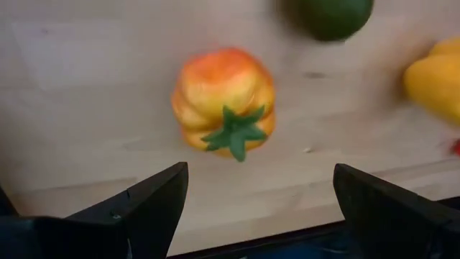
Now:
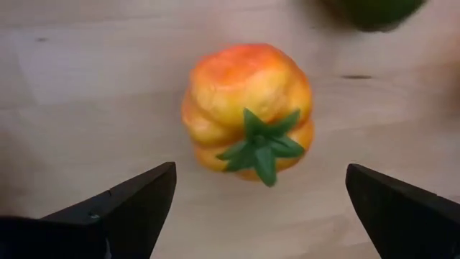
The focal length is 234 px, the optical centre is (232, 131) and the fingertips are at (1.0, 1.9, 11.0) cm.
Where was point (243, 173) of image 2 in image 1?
[220, 151]
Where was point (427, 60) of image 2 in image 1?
[369, 64]
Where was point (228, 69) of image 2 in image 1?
[212, 71]
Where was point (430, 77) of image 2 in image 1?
[370, 77]
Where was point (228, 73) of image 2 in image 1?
[212, 74]
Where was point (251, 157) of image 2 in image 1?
[227, 140]
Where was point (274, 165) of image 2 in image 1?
[244, 146]
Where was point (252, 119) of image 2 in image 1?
[228, 112]
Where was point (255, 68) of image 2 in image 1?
[232, 72]
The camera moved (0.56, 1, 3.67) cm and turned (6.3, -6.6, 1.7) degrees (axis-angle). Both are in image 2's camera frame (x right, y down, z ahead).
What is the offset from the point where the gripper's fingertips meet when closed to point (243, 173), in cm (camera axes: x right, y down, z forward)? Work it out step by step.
Match in image 1: (220, 151)
Lens distortion: small
With the camera's turn undone = (220, 151) rotated by (-6.3, 6.6, -1.7) degrees = (248, 177)
Shift in x = 248 − 243 = 5 px, too small to triangulate
Estimated depth ≈ 12.7 cm
Right of the camera = (x − centre x) × depth / focal length = (243 − 232) × 12.7 / 234 = 0.6 cm
Down from the camera = (y − centre y) × depth / focal length = (173 − 131) × 12.7 / 234 = 2.3 cm
Offset = (right, down, depth) − fingertips = (0.6, 2.3, 12.7) − (1.0, 1.9, 11.0) = (-0.4, 0.4, 1.7) cm
Would closing now pinch that exact spot? no
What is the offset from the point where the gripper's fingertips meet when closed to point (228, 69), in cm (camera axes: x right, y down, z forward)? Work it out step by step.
Match in image 1: (212, 71)
Lens distortion: small
With the camera's turn undone = (212, 71) rotated by (-6.3, 6.6, -1.7) degrees = (238, 98)
Shift in y = 98 − 69 = 29 px
Pixels from centre = 98 − 131 = -33 px
Depth = (focal length × move down − pixels from centre × move ahead) / shift = (234 × 1 − (-33) × 3.67) / 29 = (234 − (-121.11)) / 29 = 355.11 / 29 = 12.2 cm
Right of the camera = (x − centre x) × depth / focal length = (228 − 232) × 12.2 / 234 = -0.2 cm
Down from the camera = (y − centre y) × depth / focal length = (69 − 131) × 12.2 / 234 = -3.2 cm
Offset = (right, down, depth) − fingertips = (-0.2, -3.2, 12.2) − (1.0, 1.9, 11.0) = (-1.2, -5.1, 1.2) cm
Would closing now pinch that exact spot? no
